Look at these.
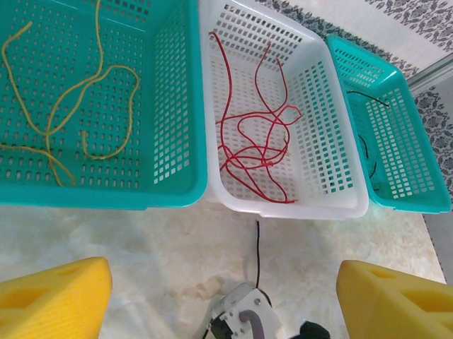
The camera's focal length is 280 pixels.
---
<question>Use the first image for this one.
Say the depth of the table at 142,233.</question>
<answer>34.2 cm.</answer>
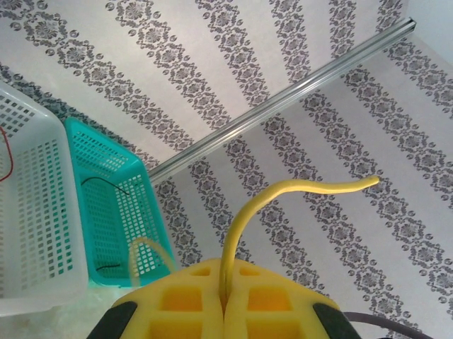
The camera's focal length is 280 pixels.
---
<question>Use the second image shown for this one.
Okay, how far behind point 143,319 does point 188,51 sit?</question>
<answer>53.7 cm.</answer>
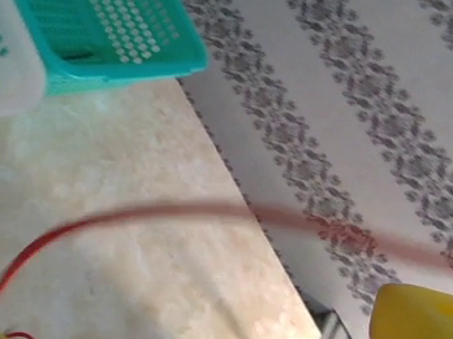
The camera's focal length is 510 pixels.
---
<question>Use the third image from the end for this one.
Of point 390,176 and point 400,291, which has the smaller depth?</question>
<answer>Point 400,291.</answer>
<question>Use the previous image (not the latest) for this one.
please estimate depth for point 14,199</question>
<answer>45.9 cm.</answer>
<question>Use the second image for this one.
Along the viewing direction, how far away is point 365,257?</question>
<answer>66.0 cm.</answer>
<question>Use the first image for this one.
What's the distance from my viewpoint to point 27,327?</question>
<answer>5.7 cm.</answer>
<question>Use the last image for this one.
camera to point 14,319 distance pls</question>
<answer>36.3 cm.</answer>
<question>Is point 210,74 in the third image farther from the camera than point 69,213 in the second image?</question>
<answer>Yes.</answer>
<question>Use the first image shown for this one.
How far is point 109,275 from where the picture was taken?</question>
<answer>9.4 cm.</answer>
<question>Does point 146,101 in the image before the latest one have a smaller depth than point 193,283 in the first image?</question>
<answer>No.</answer>
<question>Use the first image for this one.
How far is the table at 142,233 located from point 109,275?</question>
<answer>25.9 cm.</answer>
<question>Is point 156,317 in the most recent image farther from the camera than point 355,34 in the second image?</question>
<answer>No.</answer>
